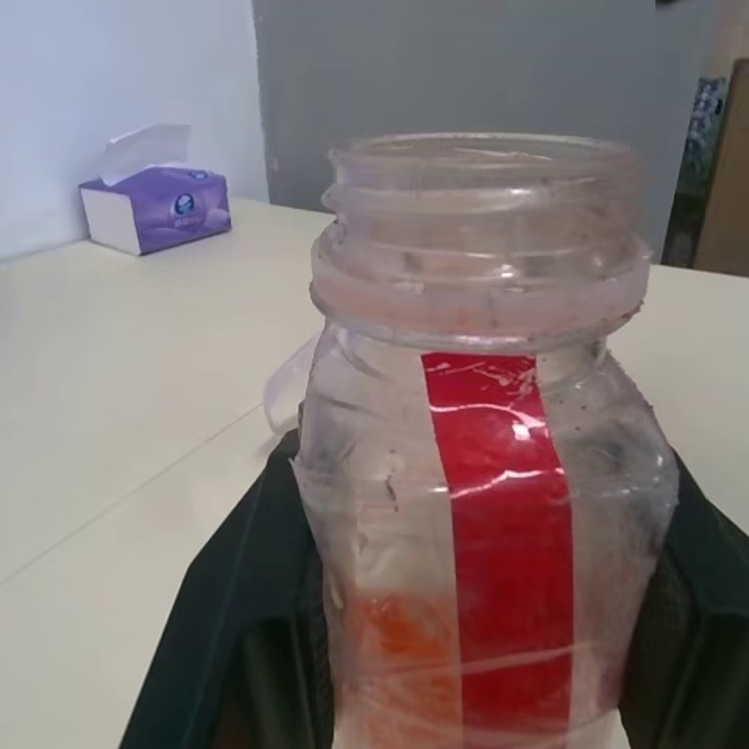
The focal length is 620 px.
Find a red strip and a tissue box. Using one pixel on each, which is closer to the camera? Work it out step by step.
Red strip: at (511, 511), depth ≈ 5.8 cm
Tissue box: at (167, 206), depth ≈ 61.4 cm
Depths: 5.8 < 61.4
Answer: red strip
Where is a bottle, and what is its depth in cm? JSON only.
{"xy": [487, 467], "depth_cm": 6.0}
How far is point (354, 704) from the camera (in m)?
0.069
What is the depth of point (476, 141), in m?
0.067
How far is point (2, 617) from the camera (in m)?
0.231
